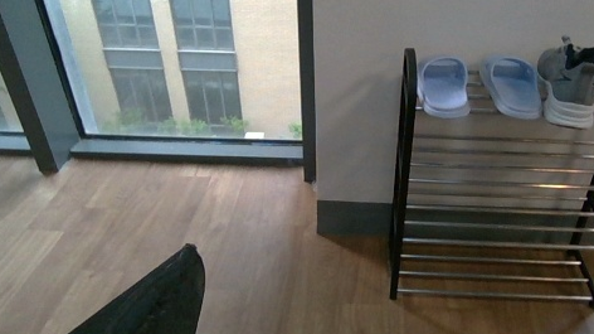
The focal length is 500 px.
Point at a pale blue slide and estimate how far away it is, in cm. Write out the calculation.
Location: (507, 76)
Edge pixels: (486, 87), (536, 87)
Span in the image = 536 - 486 = 50 px
Actual span: about 9.3 cm
Depth = focal length * actual span / span in the image = 500 * 9.3 / 50 = 93.0 cm
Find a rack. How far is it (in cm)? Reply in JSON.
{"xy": [539, 207], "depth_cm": 125.8}
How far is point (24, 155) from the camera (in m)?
1.617
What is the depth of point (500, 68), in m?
0.984
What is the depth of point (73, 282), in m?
1.177
